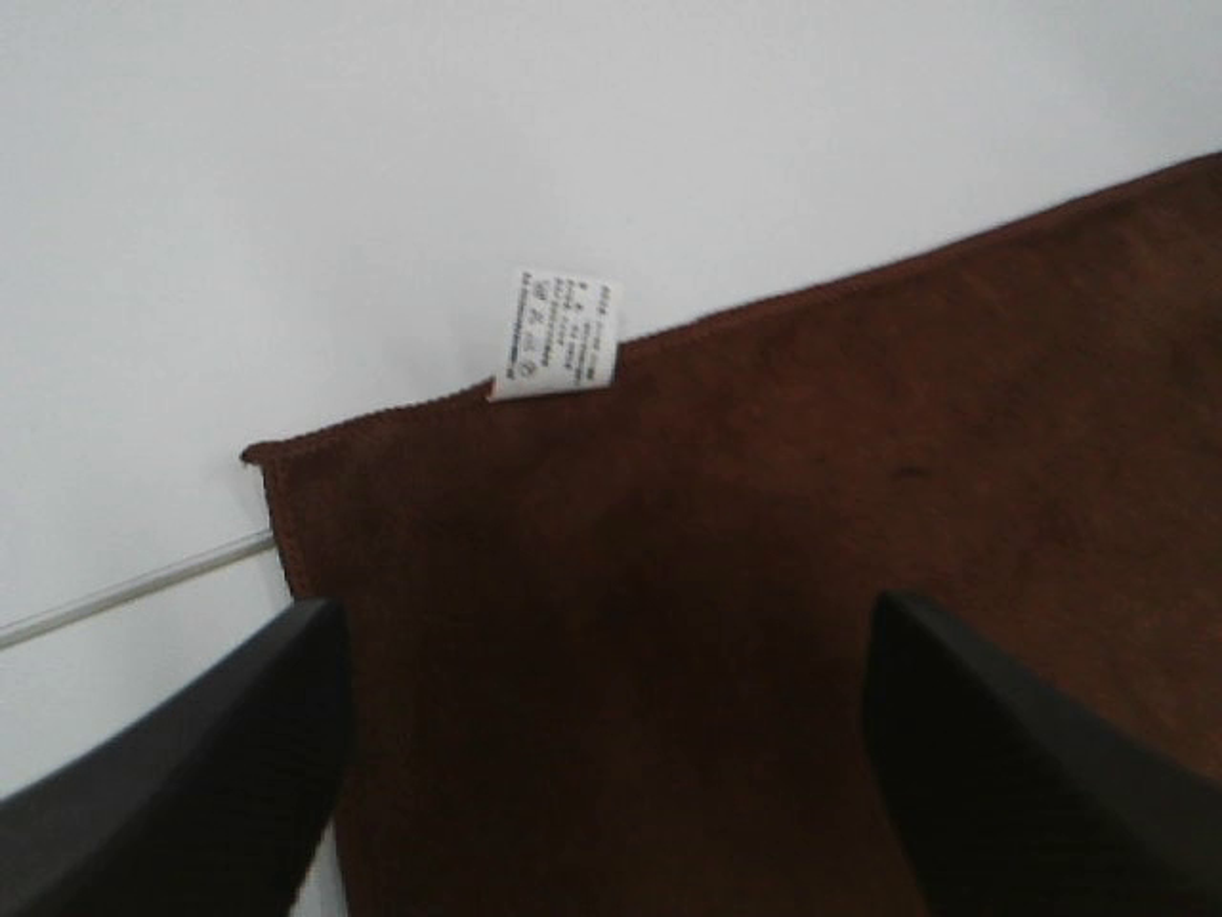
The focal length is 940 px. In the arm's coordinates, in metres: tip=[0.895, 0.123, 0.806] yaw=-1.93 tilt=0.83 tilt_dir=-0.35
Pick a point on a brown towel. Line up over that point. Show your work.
Brown towel: at (608, 591)
Spot straight below the gripper: (596, 757)
Error right in the image ≈ 0.002 m
Error up in the image ≈ 0.037 m
Image right, in the arm's axes = (cos(yaw), sin(yaw)) = (cos(-1.93), sin(-1.93)) = (-0.352, -0.936)
Image up, in the arm's axes = (-sin(yaw), cos(yaw)) = (0.936, -0.352)
Move = error right × image right + error up × image up = 0.002 × (-0.352, -0.936) + 0.037 × (0.936, -0.352) = (0.034, -0.015) m
New position = tip + move = (0.895, 0.123) + (0.034, -0.015) = (0.929, 0.108) m
Distance to move = √(0.034² + (-0.015)²) = 0.037 m
Already lined up (within 0.02 m)? 0.037 ≥ 0.02, so no
